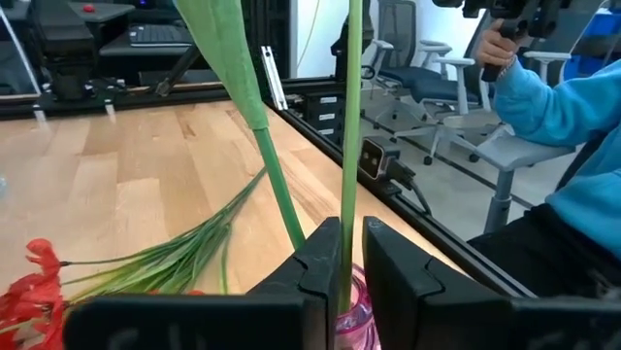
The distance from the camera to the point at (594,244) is 0.55 m.
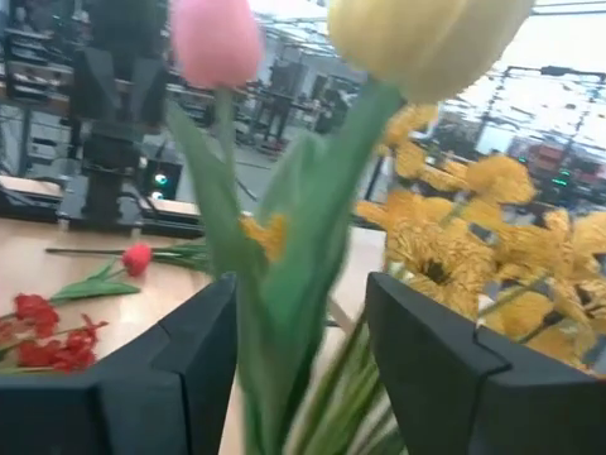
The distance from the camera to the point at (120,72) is 0.33 m.
